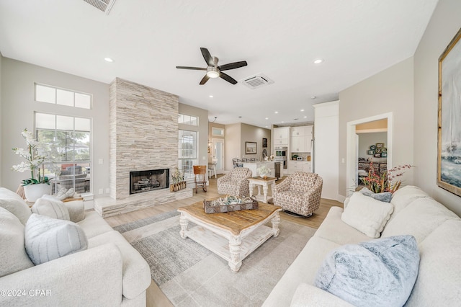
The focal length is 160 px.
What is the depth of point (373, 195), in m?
1.90
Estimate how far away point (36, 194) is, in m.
2.20
